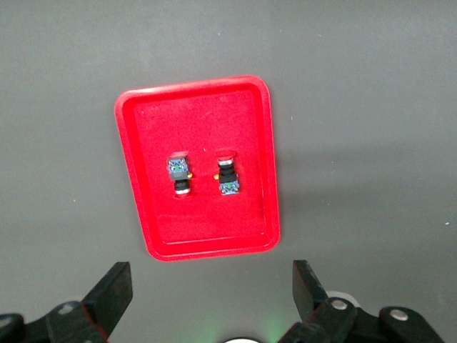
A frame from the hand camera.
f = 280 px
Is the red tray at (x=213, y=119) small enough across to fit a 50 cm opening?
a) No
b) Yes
b)
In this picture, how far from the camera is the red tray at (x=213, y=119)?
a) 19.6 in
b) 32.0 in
a)
